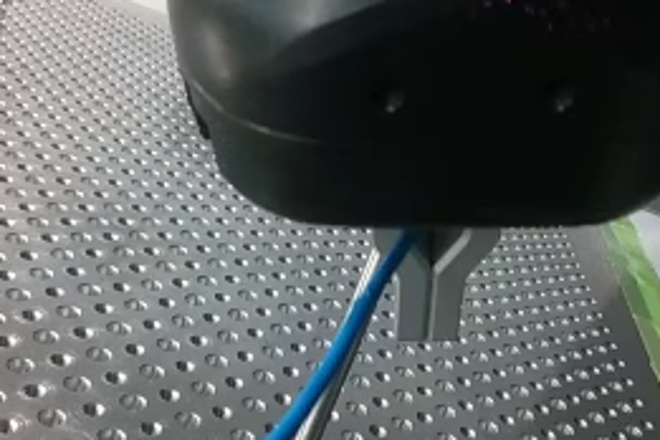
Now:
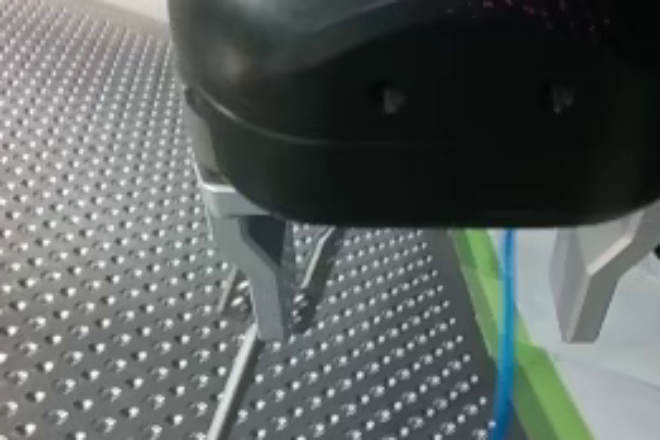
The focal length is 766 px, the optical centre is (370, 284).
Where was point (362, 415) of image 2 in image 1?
[506, 437]
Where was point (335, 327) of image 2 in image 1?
[479, 345]
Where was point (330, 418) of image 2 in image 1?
[466, 432]
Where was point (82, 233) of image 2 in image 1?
[216, 221]
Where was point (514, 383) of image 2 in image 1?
out of view
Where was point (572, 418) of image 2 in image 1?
out of view
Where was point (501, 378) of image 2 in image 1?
out of view
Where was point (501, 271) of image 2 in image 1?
out of view
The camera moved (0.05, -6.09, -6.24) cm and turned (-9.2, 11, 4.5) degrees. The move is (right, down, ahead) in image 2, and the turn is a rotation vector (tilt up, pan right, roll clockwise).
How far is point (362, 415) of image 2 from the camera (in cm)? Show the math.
Match in image 1: (506, 437)
Lens distortion: small
Without the rotation = (506, 437) rotated by (9.2, -11, -4.5) degrees = (363, 305)
Shift in y = 305 - 415 = -110 px
Pixels from centre = 305 - 284 = 21 px
Depth = (focal length * move down - pixels from centre * move ahead) / shift = (766 * (-6.09) - 21 * (-6.24)) / (-110) = (-4664.94 - (-131.04)) / (-110) = -4533.9 / (-110) = 41.2 cm
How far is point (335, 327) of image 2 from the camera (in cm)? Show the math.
Match in image 1: (479, 345)
Lens distortion: small
Without the rotation = (479, 345) rotated by (9.2, -11, -4.5) degrees = (331, 219)
Shift in y = 219 - 327 = -108 px
Pixels from centre = 219 - 284 = -65 px
Depth = (focal length * move down - pixels from centre * move ahead) / shift = (766 * (-6.09) - (-65) * (-6.24)) / (-108) = (-4664.94 - 405.6) / (-108) = -5070.54 / (-108) = 46.9 cm
